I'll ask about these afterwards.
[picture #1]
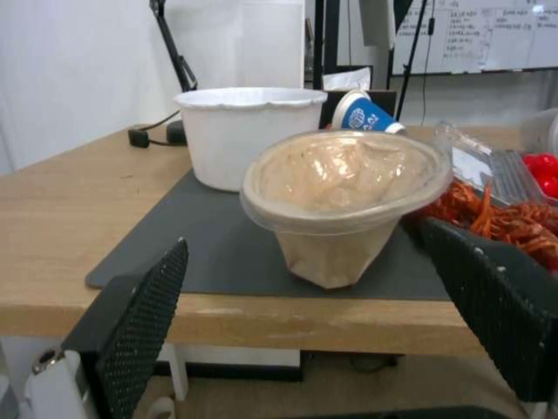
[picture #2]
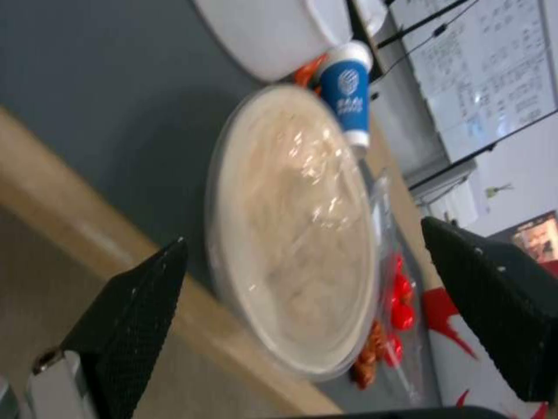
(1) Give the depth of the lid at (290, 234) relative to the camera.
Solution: roughly 8.6in
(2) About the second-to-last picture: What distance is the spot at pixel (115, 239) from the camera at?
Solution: roughly 11.4in
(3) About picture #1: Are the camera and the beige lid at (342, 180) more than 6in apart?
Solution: yes
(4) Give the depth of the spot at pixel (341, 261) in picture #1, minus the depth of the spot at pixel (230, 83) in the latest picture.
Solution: -3.0in
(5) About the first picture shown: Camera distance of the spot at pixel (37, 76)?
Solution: roughly 31.4in
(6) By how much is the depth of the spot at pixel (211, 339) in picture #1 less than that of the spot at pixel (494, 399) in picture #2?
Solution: 11.8in
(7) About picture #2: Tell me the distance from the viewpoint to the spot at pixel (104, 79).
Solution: roughly 6.6in
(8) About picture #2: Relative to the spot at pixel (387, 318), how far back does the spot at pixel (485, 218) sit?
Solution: roughly 105.7in
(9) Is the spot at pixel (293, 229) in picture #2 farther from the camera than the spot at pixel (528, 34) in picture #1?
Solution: no
